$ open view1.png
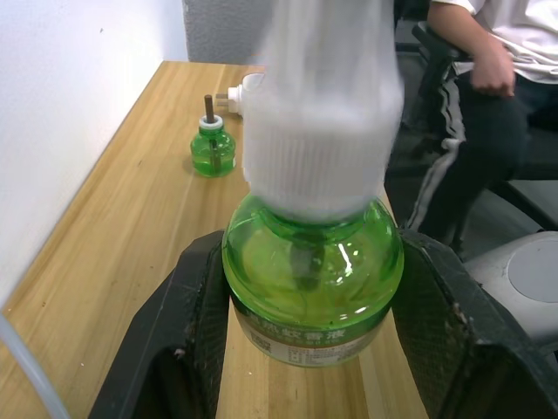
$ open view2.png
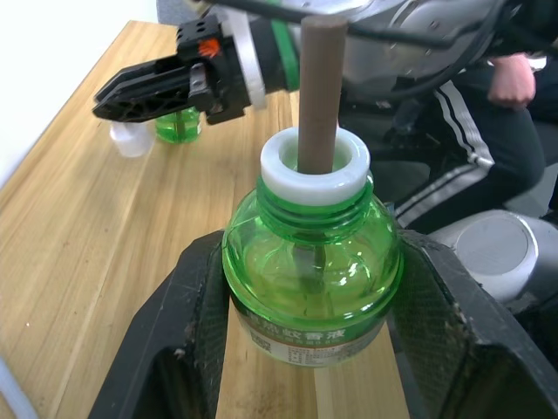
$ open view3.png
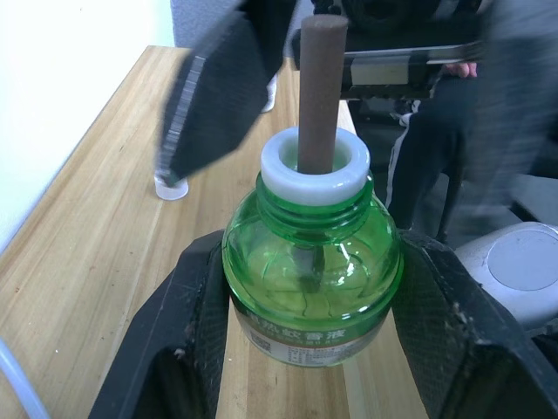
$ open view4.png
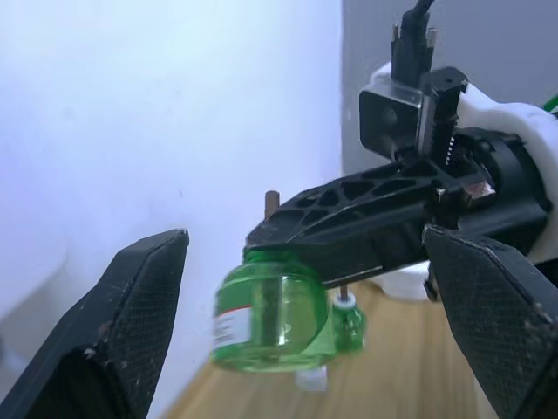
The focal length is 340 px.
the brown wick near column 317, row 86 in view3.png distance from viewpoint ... 5.9 cm
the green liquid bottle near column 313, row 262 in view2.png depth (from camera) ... 7.1 cm
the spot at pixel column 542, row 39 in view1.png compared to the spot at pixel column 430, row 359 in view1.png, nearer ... the spot at pixel column 430, row 359 in view1.png
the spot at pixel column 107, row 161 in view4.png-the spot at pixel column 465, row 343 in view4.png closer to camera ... the spot at pixel column 465, row 343 in view4.png
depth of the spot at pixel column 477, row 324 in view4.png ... 7.5 cm
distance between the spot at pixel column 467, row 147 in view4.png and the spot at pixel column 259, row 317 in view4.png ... 9.6 cm
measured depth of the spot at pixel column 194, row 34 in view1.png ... 63.5 cm
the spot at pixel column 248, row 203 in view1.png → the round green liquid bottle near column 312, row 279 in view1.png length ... 2.2 cm
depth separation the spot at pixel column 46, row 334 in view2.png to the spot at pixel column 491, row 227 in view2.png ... 11.0 cm
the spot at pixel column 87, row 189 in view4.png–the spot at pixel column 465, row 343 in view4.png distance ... 21.8 cm
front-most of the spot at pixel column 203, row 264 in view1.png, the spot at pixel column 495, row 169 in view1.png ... the spot at pixel column 203, row 264 in view1.png
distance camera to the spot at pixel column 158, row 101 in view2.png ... 21.0 cm
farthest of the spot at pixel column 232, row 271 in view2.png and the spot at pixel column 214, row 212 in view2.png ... the spot at pixel column 214, row 212 in view2.png
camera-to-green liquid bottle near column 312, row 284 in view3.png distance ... 7.0 cm
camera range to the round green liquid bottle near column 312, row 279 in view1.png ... 6.8 cm
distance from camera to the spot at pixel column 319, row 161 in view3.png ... 6.6 cm
